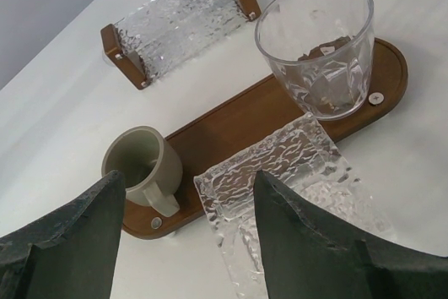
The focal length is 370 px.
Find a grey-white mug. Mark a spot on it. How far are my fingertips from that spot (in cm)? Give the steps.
Where the fingertips would meet: pixel (189, 177), depth ≈ 14.9 cm
Grey-white mug: pixel (142, 154), depth ≈ 35.9 cm
Ahead = object depth - fingertip depth = 35.9 - 14.9 = 21.0 cm
Right of the fingertips ≈ -4.9 cm
Down from the fingertips ≈ 0.2 cm
Straight-line distance = √(ahead² + right² + down²) = √(21.0² + (-4.9)² + 0.2²) = 21.6 cm
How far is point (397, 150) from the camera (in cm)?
29.9
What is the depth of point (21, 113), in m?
0.619
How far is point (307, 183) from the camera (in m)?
0.239
